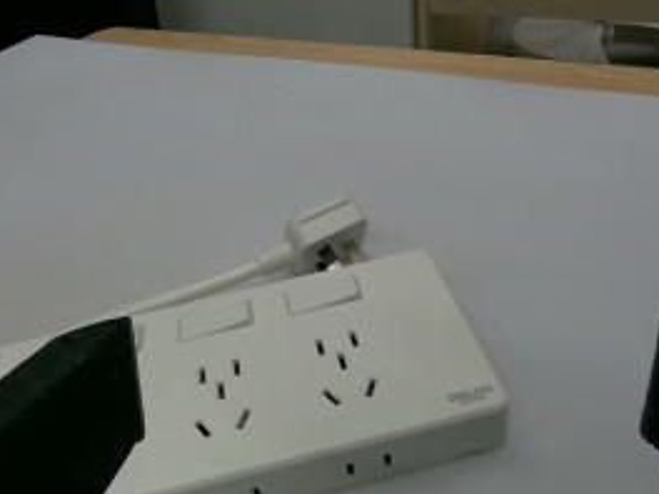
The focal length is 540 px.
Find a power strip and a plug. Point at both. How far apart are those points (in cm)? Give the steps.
Power strip: at (323, 387), depth ≈ 18.7 cm
Plug: at (323, 230), depth ≈ 23.9 cm
Difference across the image ≈ 6.1 cm
Depth difference = 23.9 - 18.7 = 5.2 cm
Distance = √(difference across the image² + depth difference²) = √(6.1² + 5.2²) = 8.0 cm
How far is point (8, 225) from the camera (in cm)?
33.3
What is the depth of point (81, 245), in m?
0.309
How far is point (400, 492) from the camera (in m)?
0.182
